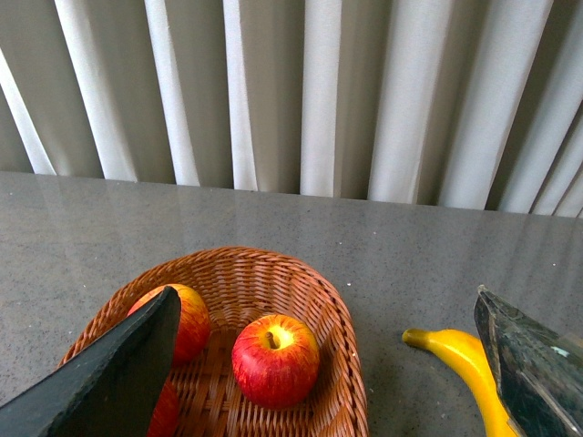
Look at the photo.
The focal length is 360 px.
I want to know how far the surface at (468,326) is from the surface at (375,112). (in mm)
Close to 372 mm.
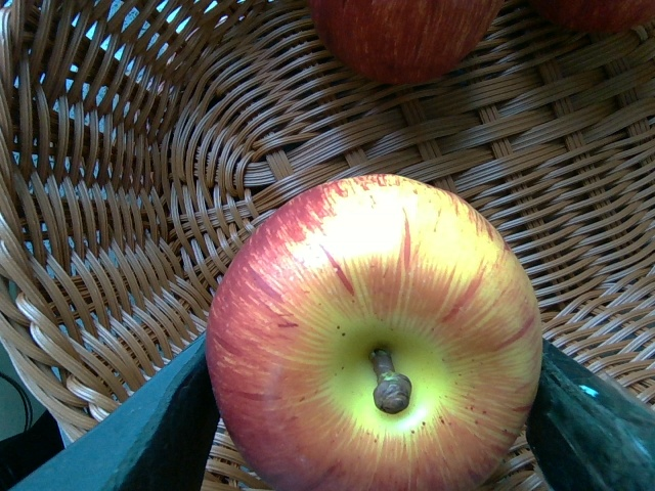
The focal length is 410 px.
I want to know how far the surface at (578,39) is from the surface at (368,101). (in mm)
Close to 95 mm.
